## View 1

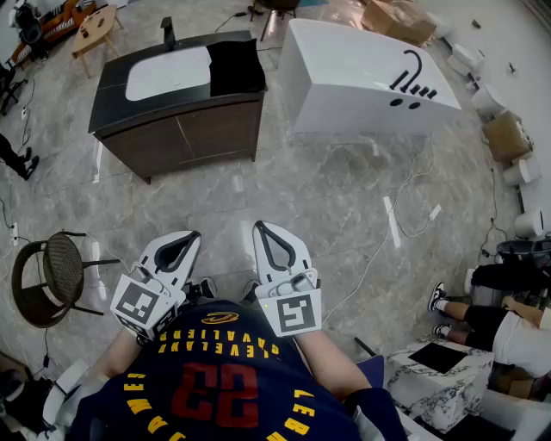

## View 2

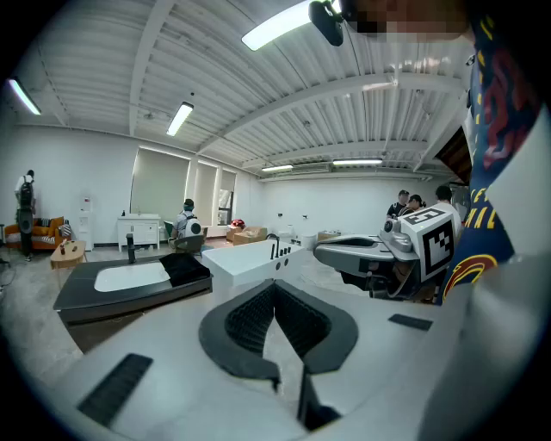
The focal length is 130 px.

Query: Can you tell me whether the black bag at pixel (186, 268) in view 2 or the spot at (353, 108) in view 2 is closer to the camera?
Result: The black bag at pixel (186, 268) in view 2 is nearer the lens.
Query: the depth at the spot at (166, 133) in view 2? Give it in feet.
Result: It's roughly 8 feet from the lens.
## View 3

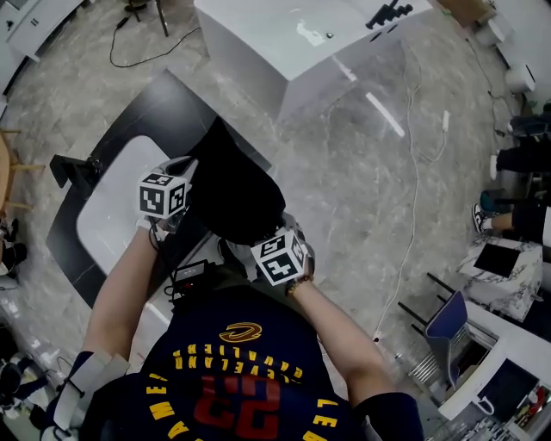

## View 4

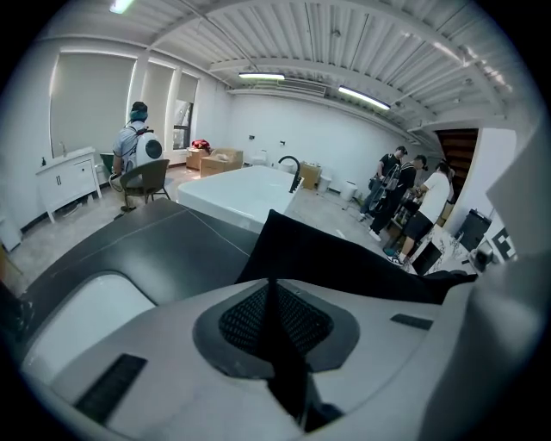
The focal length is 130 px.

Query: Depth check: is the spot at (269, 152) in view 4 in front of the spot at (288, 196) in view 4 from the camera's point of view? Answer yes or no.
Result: No.
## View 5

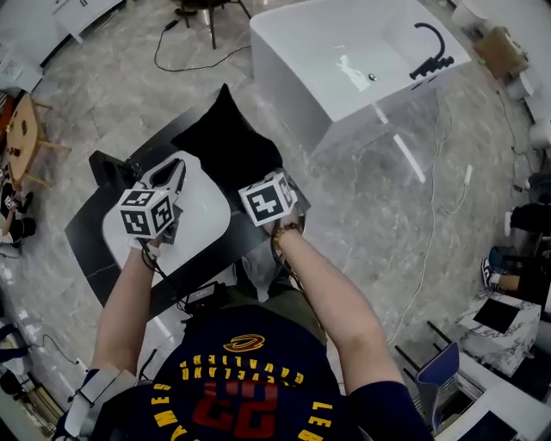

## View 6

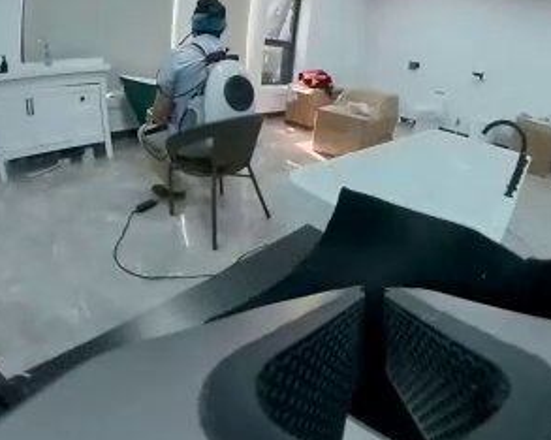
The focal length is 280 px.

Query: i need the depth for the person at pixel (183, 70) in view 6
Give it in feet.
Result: Around 4 feet.
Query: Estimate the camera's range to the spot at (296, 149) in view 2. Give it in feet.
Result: Depth: 11 feet.
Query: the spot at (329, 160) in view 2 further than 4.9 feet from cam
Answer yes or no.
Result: Yes.
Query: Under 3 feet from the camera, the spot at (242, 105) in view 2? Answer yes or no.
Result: No.
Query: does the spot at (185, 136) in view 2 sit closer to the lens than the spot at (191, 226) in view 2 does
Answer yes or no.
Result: No.
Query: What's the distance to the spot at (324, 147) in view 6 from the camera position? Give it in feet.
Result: About 9 feet from the camera.
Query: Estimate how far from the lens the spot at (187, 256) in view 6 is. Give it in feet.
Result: Its depth is about 5 feet.
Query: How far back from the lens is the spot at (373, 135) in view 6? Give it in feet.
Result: Around 8 feet.
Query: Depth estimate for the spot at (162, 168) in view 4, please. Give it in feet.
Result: I'd say 3 feet.
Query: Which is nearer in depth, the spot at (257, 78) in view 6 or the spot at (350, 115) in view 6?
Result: Pretty sure it's the spot at (350, 115) in view 6.
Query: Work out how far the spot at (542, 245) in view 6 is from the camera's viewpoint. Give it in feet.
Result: Around 5 feet.
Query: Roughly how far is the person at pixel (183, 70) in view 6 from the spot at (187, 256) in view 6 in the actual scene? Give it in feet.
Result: Somewhere around 3 feet.
